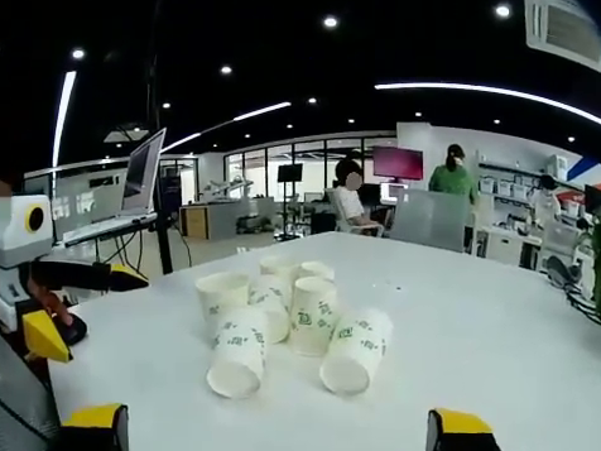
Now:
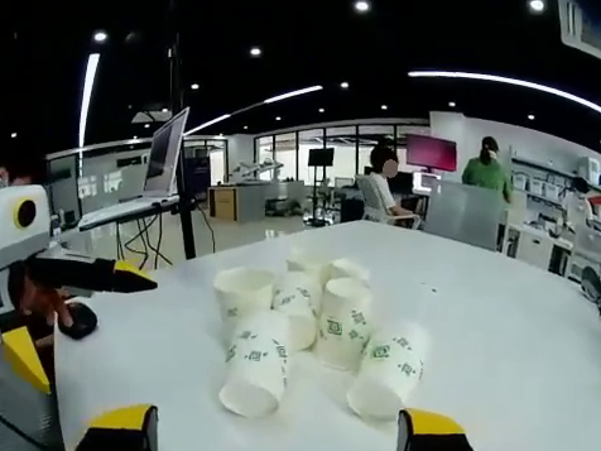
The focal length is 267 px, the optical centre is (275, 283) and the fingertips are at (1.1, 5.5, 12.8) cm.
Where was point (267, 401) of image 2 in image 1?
[249, 380]
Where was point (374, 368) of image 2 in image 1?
[340, 347]
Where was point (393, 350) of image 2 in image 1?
[355, 331]
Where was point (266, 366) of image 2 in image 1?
[247, 349]
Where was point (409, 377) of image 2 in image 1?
[372, 351]
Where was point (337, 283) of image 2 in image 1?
[305, 281]
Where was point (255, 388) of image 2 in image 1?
[239, 368]
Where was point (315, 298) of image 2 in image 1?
[286, 297]
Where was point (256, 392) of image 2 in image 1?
[240, 371]
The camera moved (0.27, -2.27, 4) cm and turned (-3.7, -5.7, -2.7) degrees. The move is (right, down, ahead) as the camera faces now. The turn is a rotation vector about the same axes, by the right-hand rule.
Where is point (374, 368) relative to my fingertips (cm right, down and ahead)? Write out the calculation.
In image 1: (340, 347)
Lens distortion: too large to triangulate
Estimated depth ≈ 20.3 cm
Right of the camera ≈ 8.2 cm
Down from the camera ≈ 7.0 cm
Offset = (right, down, depth) − fingertips = (8.2, 7.0, 20.3) − (1.1, 5.5, 12.8) = (7.1, 1.5, 7.5) cm
Would the fingertips close on that exact spot? no
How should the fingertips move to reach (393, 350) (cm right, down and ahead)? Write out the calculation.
In image 1: (355, 331)
Lens distortion: too large to triangulate
Estimated depth ≈ 21.1 cm
Right of the camera ≈ 10.3 cm
Down from the camera ≈ 5.8 cm
Offset = (right, down, depth) − fingertips = (10.3, 5.8, 21.1) − (1.1, 5.5, 12.8) = (9.2, 0.3, 8.3) cm
Would the fingertips close on that exact spot? no
